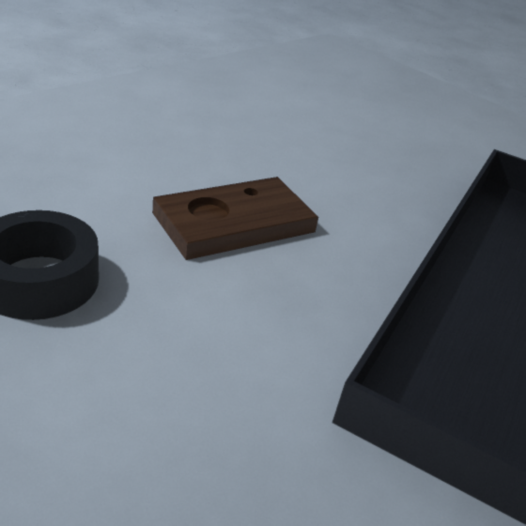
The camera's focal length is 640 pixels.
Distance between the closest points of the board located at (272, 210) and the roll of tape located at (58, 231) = 0.039m
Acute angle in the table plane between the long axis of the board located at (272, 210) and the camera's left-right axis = 30°
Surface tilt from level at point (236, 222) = 0°
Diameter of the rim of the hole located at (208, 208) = 0.021m
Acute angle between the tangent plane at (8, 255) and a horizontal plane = 90°
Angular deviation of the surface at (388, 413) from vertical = 0°
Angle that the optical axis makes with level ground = 37°
